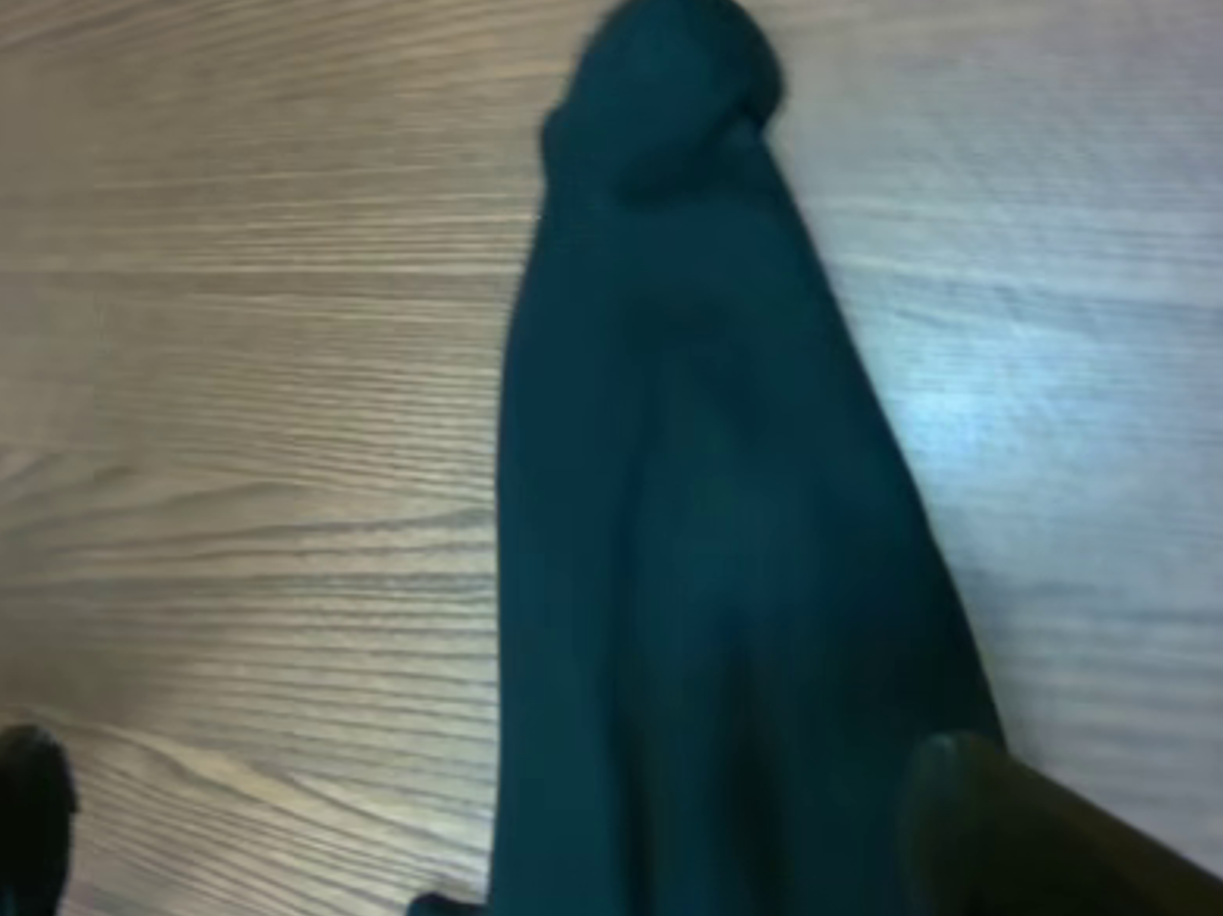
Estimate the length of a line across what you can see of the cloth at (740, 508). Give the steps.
Real size ≈ 15.9 cm
Edges: (497, 466), (934, 543)
Size in pixels = √((934 − 497)² + (543 − 466)²) = 444 px
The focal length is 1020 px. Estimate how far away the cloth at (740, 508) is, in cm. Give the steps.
Depth = focal length × real size / size in pixels = 1020 × 15.9 / 444 = 36.5 cm
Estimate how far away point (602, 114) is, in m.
0.382
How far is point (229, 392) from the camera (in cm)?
45.9
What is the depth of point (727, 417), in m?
0.360
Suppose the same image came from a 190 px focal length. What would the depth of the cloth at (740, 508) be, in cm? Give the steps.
Depth = focal length × real size / size in pixels = 190 × 15.9 / 444 = 6.8 cm
